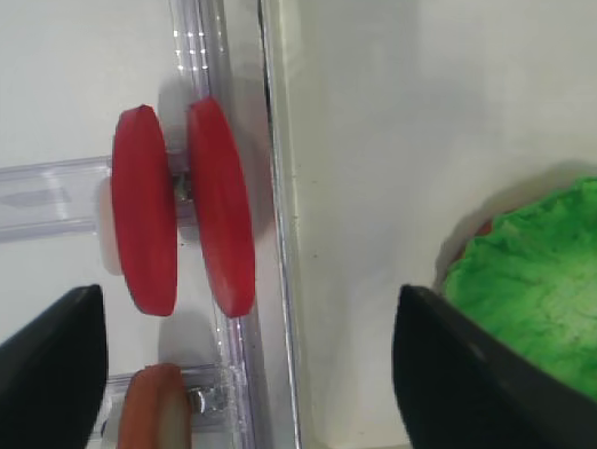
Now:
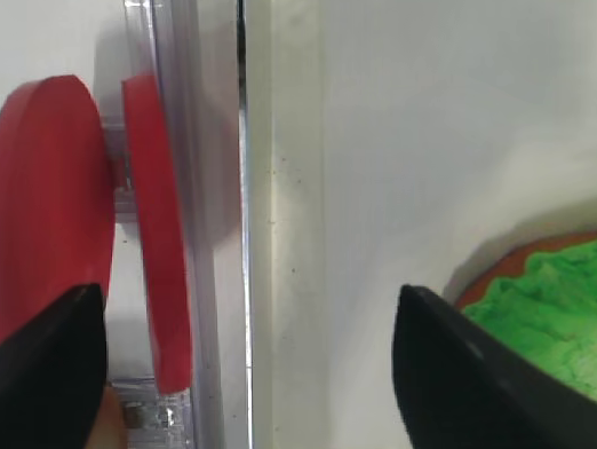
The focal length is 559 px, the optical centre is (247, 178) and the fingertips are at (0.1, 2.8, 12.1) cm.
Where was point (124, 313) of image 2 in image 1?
[183, 307]
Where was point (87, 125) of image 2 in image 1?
[159, 149]
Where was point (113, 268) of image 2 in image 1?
[178, 267]
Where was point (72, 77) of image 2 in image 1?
[152, 109]
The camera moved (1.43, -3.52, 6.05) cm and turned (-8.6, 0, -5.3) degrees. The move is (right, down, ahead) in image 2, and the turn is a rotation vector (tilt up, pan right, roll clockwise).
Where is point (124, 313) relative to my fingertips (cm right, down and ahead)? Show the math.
Match in image 1: (183, 307)
Lens distortion: small
With the camera's turn undone = (183, 307) rotated by (8.6, 0, 5.3) degrees = (177, 215)
Disparity in y = 215 − 313 = -98 px
Pixels from centre = 215 − 178 = 37 px
Depth = (focal length × move down − pixels from centre × move ahead) / disparity = (559 × (-3.52) − 37 × 6.05) / (-98) = (-1967.68 − 223.85) / (-98) = -2191.53 / (-98) = 22.4 cm
Right of the camera = (x − centre x) × depth / focal length = (124 − 247) × 22.4 / 559 = -4.9 cm
Down from the camera = (y − centre y) × depth / focal length = (313 − 178) × 22.4 / 559 = 5.4 cm
Offset = (right, down, depth) − fingertips = (-4.9, 5.4, 22.4) − (0.1, 2.8, 12.1) = (-5.0, 2.6, 10.3) cm
Between the fingers? no
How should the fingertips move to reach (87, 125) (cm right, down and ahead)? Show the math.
Match in image 1: (159, 149)
Lens distortion: small
With the camera's turn undone = (159, 149) rotated by (8.6, 0, 5.3) degrees = (164, 55)
Disparity in x = 164 − 87 = 77 px
Pixels from centre = 164 − 247 = -83 px
Depth = (focal length × move right − pixels from centre × move ahead) / disparity = (559 × 1.43 − (-83) × 6.05) / 77 = (799.37 − (-502.15)) / 77 = 1301.52 / 77 = 16.9 cm
Right of the camera = (x − centre x) × depth / focal length = (87 − 247) × 16.9 / 559 = -4.8 cm
Down from the camera = (y − centre y) × depth / focal length = (125 − 178) × 16.9 / 559 = -1.6 cm
Offset = (right, down, depth) − fingertips = (-4.8, -1.6, 16.9) − (0.1, 2.8, 12.1) = (-4.9, -4.4, 4.8) cm
Between the fingers? no
